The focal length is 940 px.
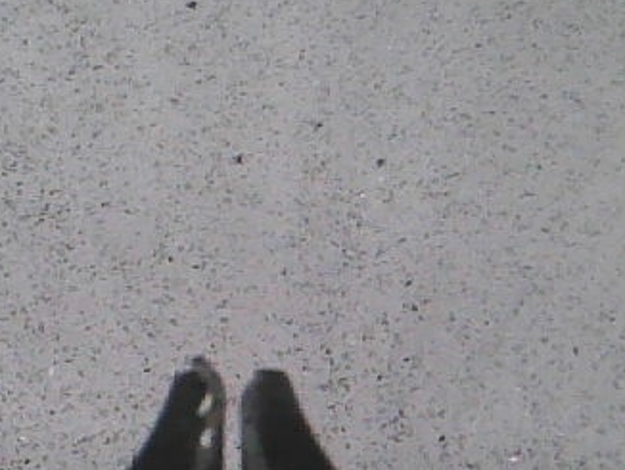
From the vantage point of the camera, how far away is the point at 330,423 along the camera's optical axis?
0.341 metres

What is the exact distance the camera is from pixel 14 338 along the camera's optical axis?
351 millimetres

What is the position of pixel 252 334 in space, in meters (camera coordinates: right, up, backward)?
(-0.023, -0.038, -0.356)

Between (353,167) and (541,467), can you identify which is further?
(353,167)

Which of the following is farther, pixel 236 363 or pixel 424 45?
pixel 424 45

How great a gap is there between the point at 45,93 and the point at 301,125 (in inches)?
4.58

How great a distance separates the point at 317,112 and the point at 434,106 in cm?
5.1

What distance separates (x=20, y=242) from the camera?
0.371m

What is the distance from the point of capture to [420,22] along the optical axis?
43.8cm

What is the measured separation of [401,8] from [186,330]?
0.189m

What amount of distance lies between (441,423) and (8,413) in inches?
6.12

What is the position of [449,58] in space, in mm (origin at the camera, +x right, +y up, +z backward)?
(61, 80, -427)

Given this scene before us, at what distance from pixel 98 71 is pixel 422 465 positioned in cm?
21.9

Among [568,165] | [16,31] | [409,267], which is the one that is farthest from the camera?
[16,31]

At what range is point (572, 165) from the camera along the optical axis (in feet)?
1.311

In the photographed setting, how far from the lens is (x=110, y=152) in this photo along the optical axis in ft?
1.295

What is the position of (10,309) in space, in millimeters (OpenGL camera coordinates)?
(-117, -29, -357)

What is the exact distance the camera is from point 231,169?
393mm

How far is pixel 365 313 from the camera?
36.2cm

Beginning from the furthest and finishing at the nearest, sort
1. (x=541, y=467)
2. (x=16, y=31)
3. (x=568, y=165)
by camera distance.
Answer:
(x=16, y=31)
(x=568, y=165)
(x=541, y=467)

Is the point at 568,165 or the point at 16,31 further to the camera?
the point at 16,31

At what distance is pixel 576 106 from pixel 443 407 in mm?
151

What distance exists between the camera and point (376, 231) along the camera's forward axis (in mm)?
381
